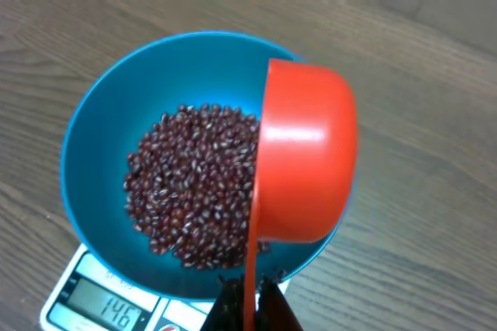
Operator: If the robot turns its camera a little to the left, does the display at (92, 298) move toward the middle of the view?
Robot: Yes
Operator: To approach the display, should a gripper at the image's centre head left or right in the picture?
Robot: Left
